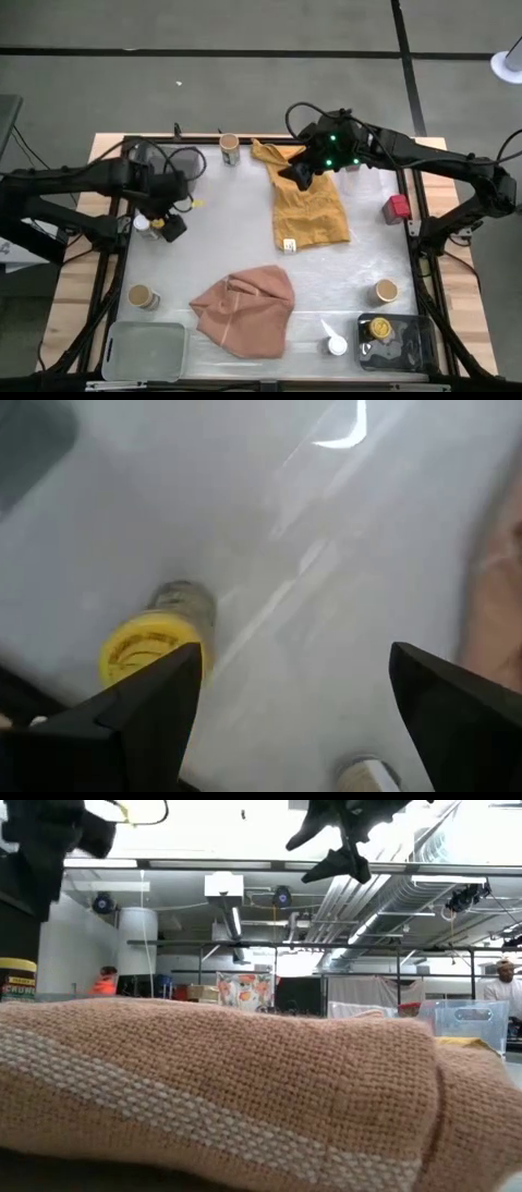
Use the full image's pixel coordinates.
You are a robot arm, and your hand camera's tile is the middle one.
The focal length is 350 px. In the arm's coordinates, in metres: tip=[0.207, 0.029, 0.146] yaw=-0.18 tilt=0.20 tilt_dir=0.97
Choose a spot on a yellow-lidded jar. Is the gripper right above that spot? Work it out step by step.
Yellow-lidded jar: pixel (146, 645)
Spot straight below the gripper: (264, 587)
Error right in the image ≈ -0.062 m
Error up in the image ≈ -0.011 m
Image right, in the arm's axes = (cos(yaw), sin(yaw)) = (cos(-0.18), sin(-0.18)) = (0.984, -0.179)
Image up, in the arm's axes = (-sin(yaw), cos(yaw)) = (0.179, 0.984)
Move = error right × image right + error up × image up = -0.062 × (0.984, -0.179) + (-0.011) × (0.179, 0.984) = (-0.063, 0.000) m
Goal = tip + move = (0.207, 0.029) + (-0.063, 0.000) = (0.144, 0.029) m
Distance to move = √((-0.063)² + 0.000²) = 0.063 m
Lined up (within 0.02 m)? 0.063 ≥ 0.02, so no
